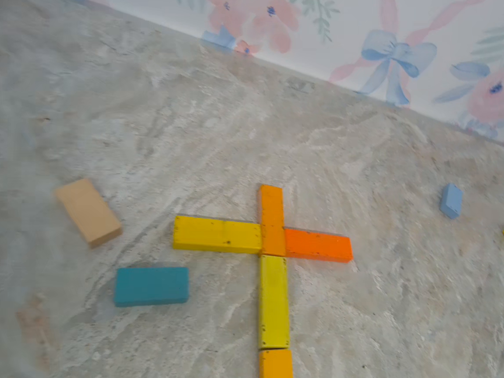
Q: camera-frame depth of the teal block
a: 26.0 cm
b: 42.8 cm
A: a
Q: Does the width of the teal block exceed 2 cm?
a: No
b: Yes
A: b
